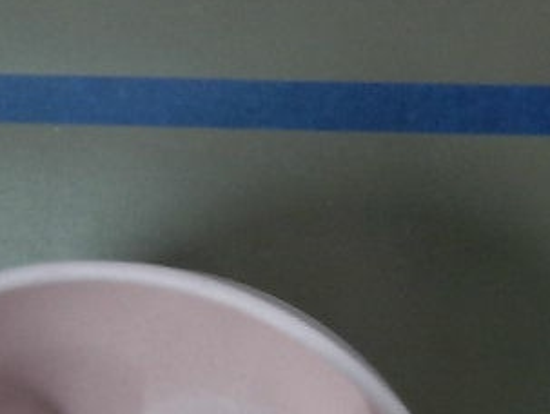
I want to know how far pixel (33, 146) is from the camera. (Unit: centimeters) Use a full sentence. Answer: Pixel (33, 146) sits 19.0 cm from the camera.
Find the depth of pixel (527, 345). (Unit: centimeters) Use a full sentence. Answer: In this image, the depth of pixel (527, 345) is roughly 17.5 cm.
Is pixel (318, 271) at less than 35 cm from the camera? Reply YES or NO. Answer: YES
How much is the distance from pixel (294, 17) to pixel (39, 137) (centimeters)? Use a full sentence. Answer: Pixel (294, 17) and pixel (39, 137) are 6.0 cm apart.
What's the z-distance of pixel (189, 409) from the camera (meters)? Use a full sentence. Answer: The estimated depth of pixel (189, 409) from the camera is 0.180 m.
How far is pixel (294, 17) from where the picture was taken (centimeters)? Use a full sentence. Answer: Relative to the camera, pixel (294, 17) sits at a depth of 17.9 cm.
